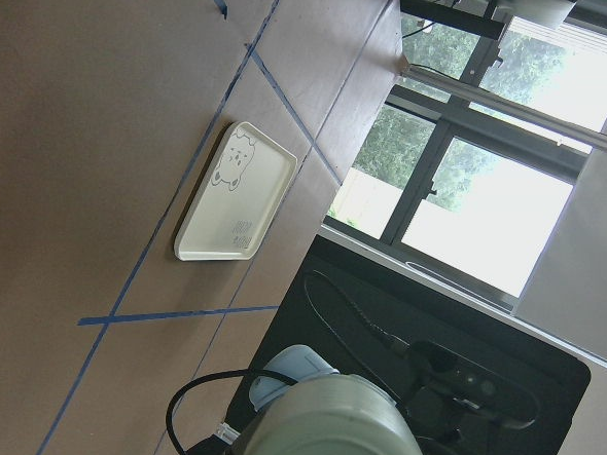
[request] what depth is the spot at pixel (207, 280) at
1. 1410 mm
2. 2380 mm
3. 835 mm
4. 4018 mm
[reply] 3. 835 mm
[request] Range to the spot at pixel (529, 369)?
1. 1068 mm
2. 2021 mm
[reply] 2. 2021 mm
[request] Depth comparison between the spot at pixel (40, 289) and the spot at pixel (204, 75): which is farther?
1. the spot at pixel (40, 289)
2. the spot at pixel (204, 75)
[reply] 2. the spot at pixel (204, 75)
[request] depth from camera for the spot at pixel (371, 89)
1. 1231 mm
2. 2435 mm
[reply] 1. 1231 mm
[request] camera to the spot at pixel (35, 373) distance pls
1. 77 mm
2. 277 mm
3. 525 mm
4. 146 mm
[reply] 3. 525 mm
[request] How far does the camera sit from the spot at pixel (147, 332)?
1. 719 mm
2. 366 mm
[reply] 1. 719 mm
[request] how far apart the spot at pixel (40, 289) and the spot at pixel (147, 332)
1. 471 mm
2. 267 mm
[reply] 2. 267 mm
